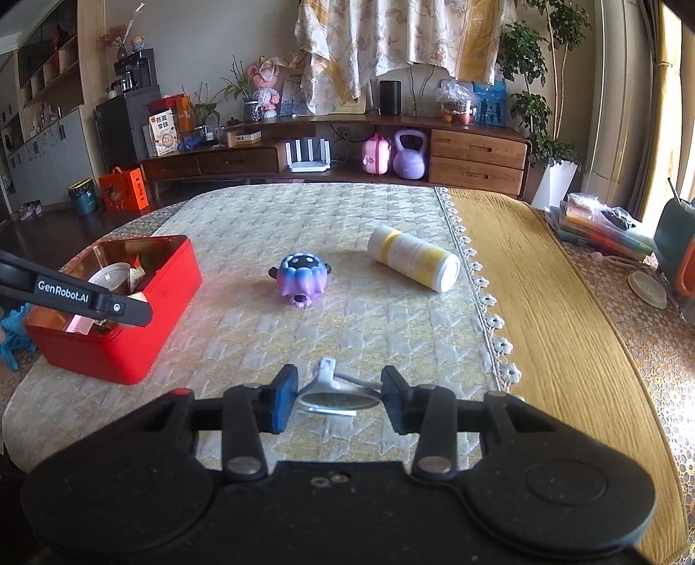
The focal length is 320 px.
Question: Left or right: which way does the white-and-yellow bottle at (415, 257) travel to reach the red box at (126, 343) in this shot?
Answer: left

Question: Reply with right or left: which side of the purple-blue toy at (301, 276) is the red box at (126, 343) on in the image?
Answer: left

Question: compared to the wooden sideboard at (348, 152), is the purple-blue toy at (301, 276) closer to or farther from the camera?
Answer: closer

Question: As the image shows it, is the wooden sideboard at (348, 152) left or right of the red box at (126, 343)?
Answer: right

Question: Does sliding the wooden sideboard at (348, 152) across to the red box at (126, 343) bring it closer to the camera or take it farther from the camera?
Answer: closer

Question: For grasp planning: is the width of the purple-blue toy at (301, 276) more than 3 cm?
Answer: yes

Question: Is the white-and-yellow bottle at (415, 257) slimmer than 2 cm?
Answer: no

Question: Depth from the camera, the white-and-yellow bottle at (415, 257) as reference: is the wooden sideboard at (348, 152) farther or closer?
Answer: farther

